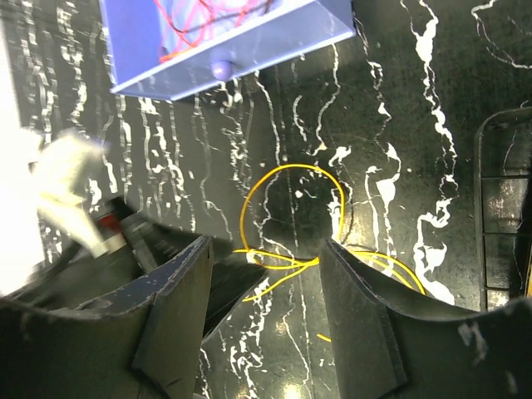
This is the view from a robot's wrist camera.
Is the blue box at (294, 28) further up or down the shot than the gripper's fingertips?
Up
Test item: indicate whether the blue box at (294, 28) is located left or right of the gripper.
Right
